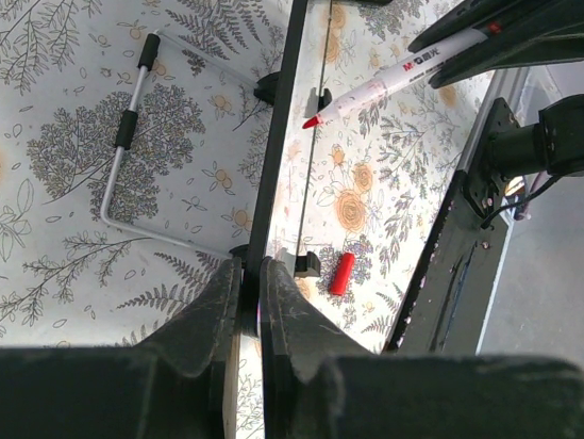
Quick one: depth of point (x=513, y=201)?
25.7 in
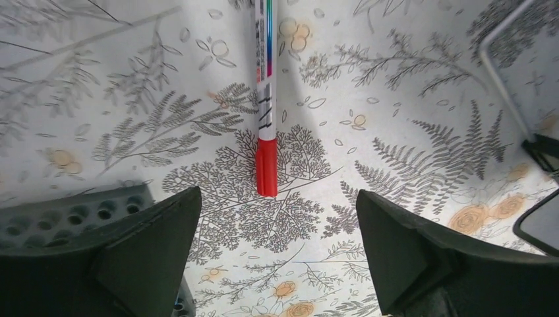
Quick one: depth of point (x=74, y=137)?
6.0 in
